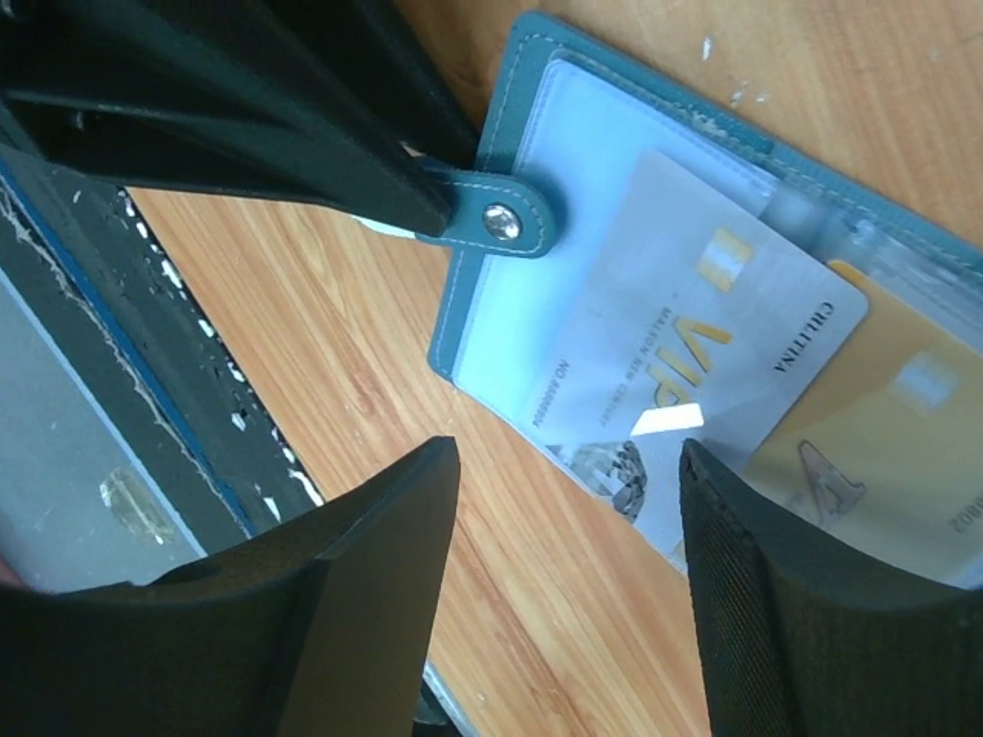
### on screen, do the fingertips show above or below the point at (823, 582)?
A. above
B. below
A

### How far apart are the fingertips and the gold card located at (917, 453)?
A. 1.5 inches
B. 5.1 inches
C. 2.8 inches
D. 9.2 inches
C

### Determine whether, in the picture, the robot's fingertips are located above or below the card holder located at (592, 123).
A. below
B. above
A

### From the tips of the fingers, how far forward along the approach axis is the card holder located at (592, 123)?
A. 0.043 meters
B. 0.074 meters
A

